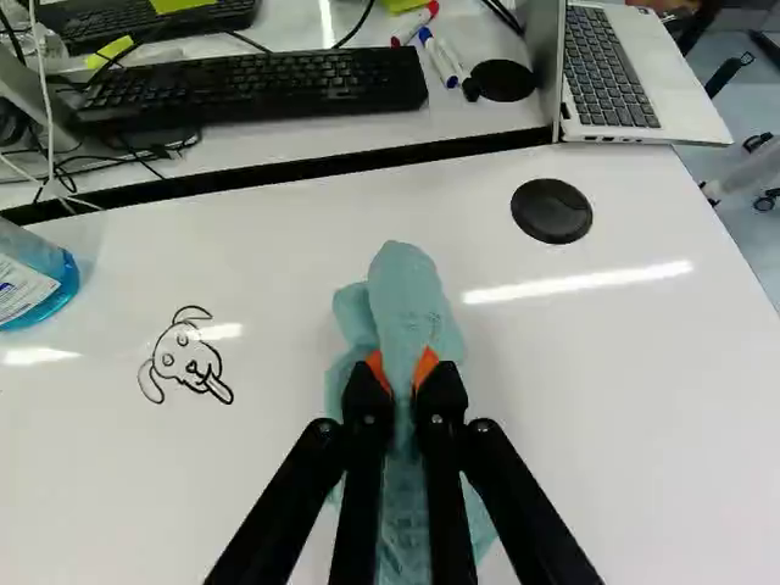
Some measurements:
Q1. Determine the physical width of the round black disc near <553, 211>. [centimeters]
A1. About 9.3 centimeters.

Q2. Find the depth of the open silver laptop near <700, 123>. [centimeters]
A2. About 35.6 centimeters.

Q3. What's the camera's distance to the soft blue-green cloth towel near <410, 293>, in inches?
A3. About 6.4 inches.

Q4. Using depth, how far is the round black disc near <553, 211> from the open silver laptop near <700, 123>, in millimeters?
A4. About 244 millimeters.

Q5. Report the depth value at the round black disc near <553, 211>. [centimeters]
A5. About 32.8 centimeters.

